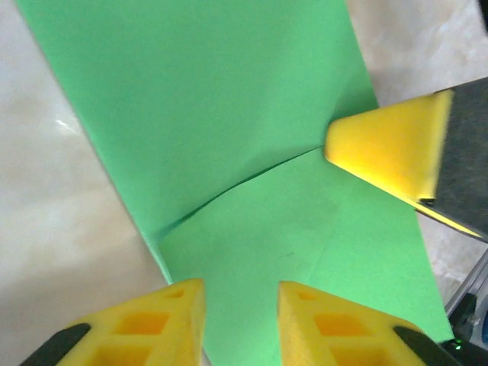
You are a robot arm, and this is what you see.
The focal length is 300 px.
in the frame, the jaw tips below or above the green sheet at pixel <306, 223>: Below
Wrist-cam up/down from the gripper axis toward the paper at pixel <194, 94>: Up
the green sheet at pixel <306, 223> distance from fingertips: 4.9 centimetres
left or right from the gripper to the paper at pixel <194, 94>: Left
